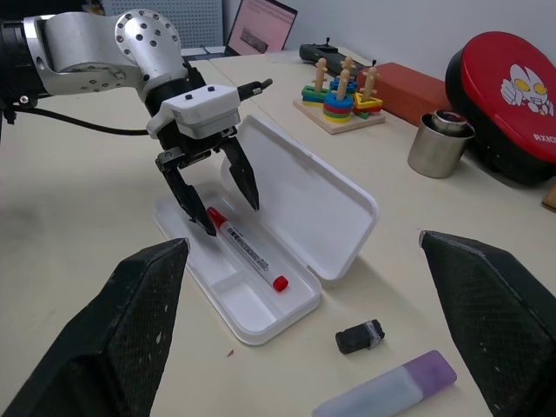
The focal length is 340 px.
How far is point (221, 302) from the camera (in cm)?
29.3
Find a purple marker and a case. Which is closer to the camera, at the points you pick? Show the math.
Purple marker: pixel (388, 394), depth: about 25.3 cm
Case: pixel (311, 226), depth: about 33.2 cm
Comparison: 25.3 < 33.2
Closer: purple marker
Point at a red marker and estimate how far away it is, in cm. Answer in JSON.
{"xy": [232, 234], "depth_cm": 36.0}
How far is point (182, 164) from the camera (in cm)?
31.6
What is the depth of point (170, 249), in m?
0.09
